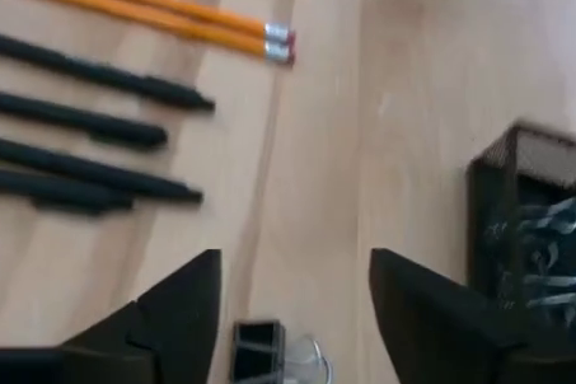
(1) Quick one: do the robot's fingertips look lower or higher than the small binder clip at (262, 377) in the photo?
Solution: Higher.
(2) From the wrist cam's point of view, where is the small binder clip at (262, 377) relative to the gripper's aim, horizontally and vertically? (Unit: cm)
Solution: 0.8cm left / 5.7cm down.
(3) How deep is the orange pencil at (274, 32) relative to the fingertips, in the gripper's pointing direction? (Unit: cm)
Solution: 16.9cm.
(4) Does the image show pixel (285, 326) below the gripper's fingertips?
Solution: Yes.
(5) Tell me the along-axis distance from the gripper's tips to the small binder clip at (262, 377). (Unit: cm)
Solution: 1.9cm.
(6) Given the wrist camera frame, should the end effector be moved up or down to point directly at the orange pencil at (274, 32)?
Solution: Up.
